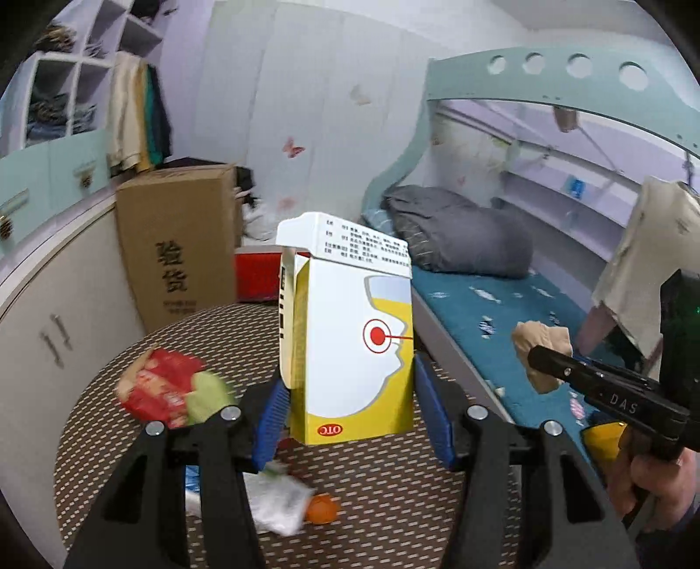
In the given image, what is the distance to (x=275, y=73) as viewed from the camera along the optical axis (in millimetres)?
1095

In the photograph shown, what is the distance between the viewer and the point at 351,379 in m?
0.101

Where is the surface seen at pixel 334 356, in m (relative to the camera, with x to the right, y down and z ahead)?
(-0.007, 0.024, 0.100)

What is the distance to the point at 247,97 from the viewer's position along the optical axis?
1.132 m

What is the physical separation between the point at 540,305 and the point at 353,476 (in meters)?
1.448

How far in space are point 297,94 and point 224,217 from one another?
93.4 centimetres

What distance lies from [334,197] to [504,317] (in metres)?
1.220

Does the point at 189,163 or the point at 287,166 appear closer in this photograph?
the point at 189,163

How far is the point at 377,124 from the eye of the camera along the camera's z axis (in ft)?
4.706

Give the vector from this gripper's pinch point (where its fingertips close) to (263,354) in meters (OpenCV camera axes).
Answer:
(-0.124, 0.052, 0.224)

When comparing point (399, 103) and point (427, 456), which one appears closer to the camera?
point (427, 456)

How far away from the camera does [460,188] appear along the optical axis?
1832 mm

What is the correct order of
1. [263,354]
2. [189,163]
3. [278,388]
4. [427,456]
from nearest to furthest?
[278,388] → [427,456] → [263,354] → [189,163]

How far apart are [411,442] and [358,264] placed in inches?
10.00

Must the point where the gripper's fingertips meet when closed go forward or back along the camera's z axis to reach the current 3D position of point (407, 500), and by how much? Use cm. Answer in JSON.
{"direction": "forward", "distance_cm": 7.9}

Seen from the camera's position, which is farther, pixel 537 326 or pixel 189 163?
pixel 189 163

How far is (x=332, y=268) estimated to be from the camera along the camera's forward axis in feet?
0.354

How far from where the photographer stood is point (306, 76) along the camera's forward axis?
115.5cm

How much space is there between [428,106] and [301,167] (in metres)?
0.929

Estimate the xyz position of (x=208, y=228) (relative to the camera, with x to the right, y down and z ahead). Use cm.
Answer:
(-51.9, -22.7, 84.9)

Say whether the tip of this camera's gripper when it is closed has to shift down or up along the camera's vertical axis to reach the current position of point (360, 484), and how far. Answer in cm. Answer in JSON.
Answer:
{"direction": "down", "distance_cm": 16.1}

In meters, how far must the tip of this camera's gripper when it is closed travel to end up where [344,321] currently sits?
0.034

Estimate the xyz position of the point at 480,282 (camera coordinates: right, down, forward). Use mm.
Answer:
(679, -48, 1320)

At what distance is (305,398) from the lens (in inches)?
3.60

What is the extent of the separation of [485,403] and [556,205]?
1.542 meters

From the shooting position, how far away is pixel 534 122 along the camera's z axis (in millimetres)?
1420

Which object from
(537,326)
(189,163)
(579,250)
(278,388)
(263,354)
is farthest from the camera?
(579,250)
